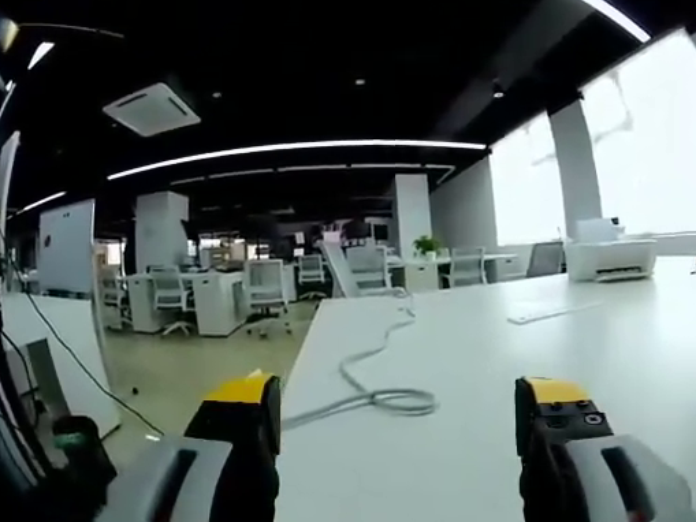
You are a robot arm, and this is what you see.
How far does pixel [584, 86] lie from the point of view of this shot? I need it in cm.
187.6 cm
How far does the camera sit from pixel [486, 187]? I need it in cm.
456.2 cm
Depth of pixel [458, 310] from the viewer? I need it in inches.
28.8 in
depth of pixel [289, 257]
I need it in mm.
5697 mm
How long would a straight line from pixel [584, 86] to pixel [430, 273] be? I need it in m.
2.906 m
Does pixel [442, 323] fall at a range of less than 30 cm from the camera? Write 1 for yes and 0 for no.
0
